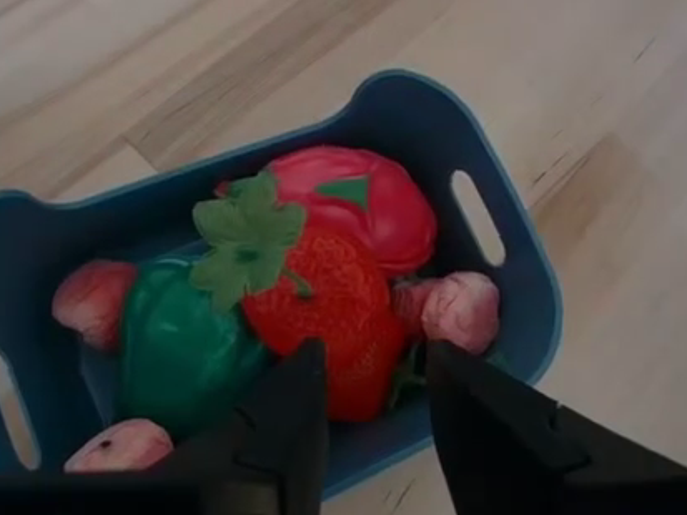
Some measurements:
- Measuring the gap starting at the teal tupperware and ending at the gripper, which direction would the ruler point, from the camera's view, right or left?
= left
- For a viewer looking at a mirror reflection of this photo, which item sits on the left-hand side, the teal tupperware or the strawberry @ [325, 311]?
= the teal tupperware
- Seen from the reverse side of a transparent slide of this photo, which side of the strawberry @ [325, 311] is the green pepper @ [183, 344] on: right or left?
= right
- If detections are sorted by top-left-origin y in descending order, which comes first, the strawberry @ [325, 311] or the red tomato @ [356, 201]?
= the strawberry
- Turn the photo upside down with a half-turn. Is the red tomato @ [356, 201] then to the right or left of the green pepper @ [183, 344]?
= left
